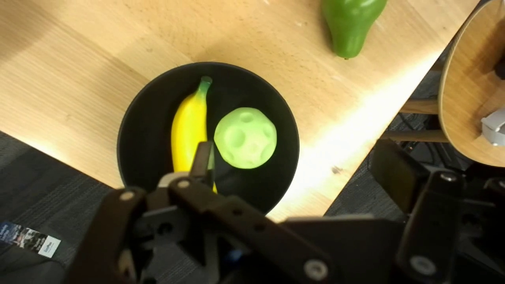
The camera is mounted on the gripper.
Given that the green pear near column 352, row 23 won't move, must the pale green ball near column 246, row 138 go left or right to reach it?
right
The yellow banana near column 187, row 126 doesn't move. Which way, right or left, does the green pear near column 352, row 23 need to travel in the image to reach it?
left
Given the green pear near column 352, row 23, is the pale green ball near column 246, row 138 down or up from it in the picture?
down
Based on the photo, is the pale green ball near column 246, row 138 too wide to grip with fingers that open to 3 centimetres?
yep
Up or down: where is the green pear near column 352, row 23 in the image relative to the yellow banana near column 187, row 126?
up
